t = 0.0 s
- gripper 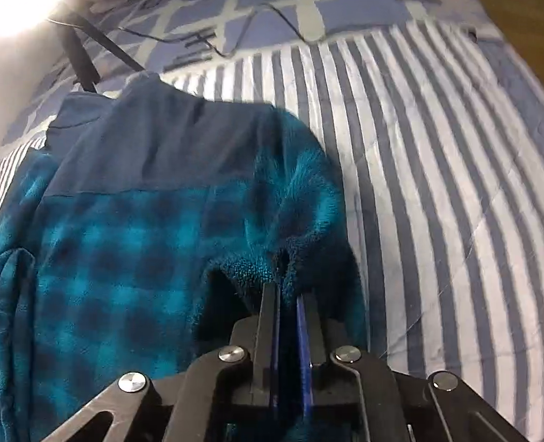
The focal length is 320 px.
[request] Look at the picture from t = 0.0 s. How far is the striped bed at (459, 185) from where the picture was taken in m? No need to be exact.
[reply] The camera is 0.20 m from the striped bed at (459, 185).
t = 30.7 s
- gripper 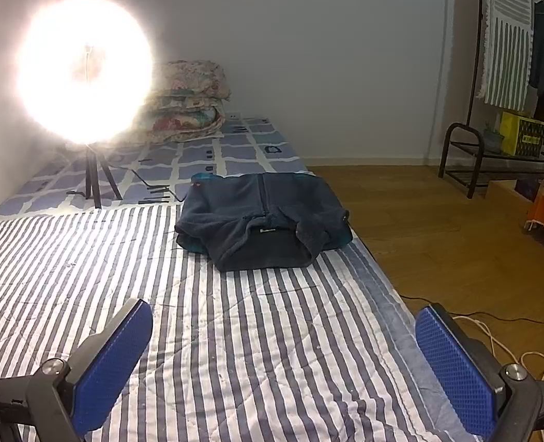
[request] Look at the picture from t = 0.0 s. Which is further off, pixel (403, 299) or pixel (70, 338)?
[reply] pixel (70, 338)
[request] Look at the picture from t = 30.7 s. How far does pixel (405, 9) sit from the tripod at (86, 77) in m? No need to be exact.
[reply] That's roughly 1.83 m.
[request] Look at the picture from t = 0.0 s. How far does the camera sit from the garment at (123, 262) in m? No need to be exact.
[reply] The garment at (123, 262) sits about 0.23 m away.
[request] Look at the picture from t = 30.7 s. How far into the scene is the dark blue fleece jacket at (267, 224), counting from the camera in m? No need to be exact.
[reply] Roughly 0.52 m from the viewpoint.
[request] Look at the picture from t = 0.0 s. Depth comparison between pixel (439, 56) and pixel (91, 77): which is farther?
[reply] Pixel (91, 77) lies farther out.
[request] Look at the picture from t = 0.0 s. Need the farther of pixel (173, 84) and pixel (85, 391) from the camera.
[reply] Pixel (173, 84) is more distant.
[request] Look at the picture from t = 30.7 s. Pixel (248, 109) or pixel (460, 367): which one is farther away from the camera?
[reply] Pixel (248, 109) is the farther one.
